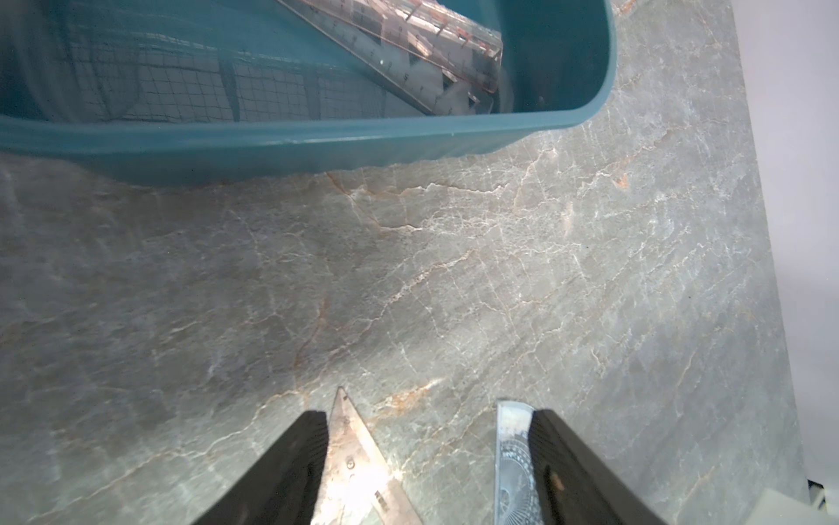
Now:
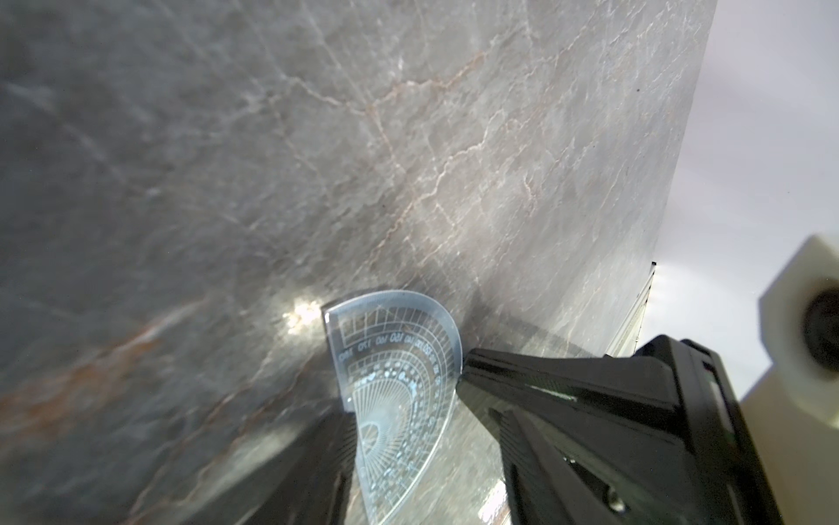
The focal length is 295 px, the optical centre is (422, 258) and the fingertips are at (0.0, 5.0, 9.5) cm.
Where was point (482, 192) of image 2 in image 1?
[562, 355]
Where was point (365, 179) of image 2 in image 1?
[503, 340]
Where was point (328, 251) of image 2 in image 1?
[485, 370]
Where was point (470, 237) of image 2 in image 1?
[556, 381]
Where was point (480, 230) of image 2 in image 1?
[562, 378]
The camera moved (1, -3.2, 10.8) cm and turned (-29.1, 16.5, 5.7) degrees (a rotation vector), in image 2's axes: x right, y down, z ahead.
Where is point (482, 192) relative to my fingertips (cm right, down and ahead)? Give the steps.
Same point in image 1: (562, 355)
Lens distortion: small
Without the rotation = (562, 355) rotated by (29.1, -16.5, -5.7) degrees = (466, 190)
Disparity in x = 466 - 482 = -16 px
Pixels from centre = 466 - 422 = 44 px
Depth = (focal length * move right - pixels from centre * move ahead) / disparity = (295 * 1 - 44 * 10.8) / (-16) = (295 - 475.2) / (-16) = -180.2 / (-16) = 11.3 cm
Right of the camera = (x - centre x) * depth / focal length = (482 - 422) * 11.3 / 295 = 2.3 cm
Down from the camera = (y - centre y) * depth / focal length = (192 - 258) * 11.3 / 295 = -2.5 cm
From the fingertips = (right, down, depth) - fingertips = (2.3, -2.5, 11.3) - (0.0, 5.0, 9.5) = (2.3, -7.5, 1.8) cm
Would closing now pinch that exact spot? no
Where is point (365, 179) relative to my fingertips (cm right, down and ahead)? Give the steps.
Same point in image 1: (503, 340)
Lens distortion: small
Without the rotation = (503, 340) rotated by (29.1, -16.5, -5.7) degrees = (414, 182)
Disparity in x = 414 - 365 = 49 px
Pixels from centre = 414 - 422 = -8 px
Depth = (focal length * move right - pixels from centre * move ahead) / disparity = (295 * 1 - (-8) * 10.8) / 49 = (295 - (-86.4)) / 49 = 381.4 / 49 = 7.8 cm
Right of the camera = (x - centre x) * depth / focal length = (365 - 422) * 7.8 / 295 = -1.5 cm
Down from the camera = (y - centre y) * depth / focal length = (179 - 258) * 7.8 / 295 = -2.1 cm
From the fingertips = (right, down, depth) - fingertips = (-1.5, -2.1, 7.8) - (0.0, 5.0, 9.5) = (-1.5, -7.1, -1.7) cm
Would closing now pinch that exact spot? no
